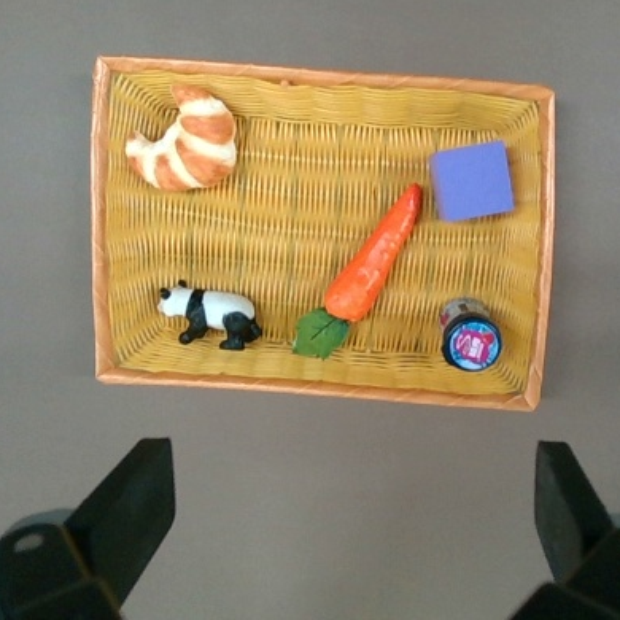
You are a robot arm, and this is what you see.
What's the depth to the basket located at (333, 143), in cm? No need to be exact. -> 58 cm
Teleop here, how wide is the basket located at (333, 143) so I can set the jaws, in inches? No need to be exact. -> 11 in
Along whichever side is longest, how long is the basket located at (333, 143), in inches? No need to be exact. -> 16 in
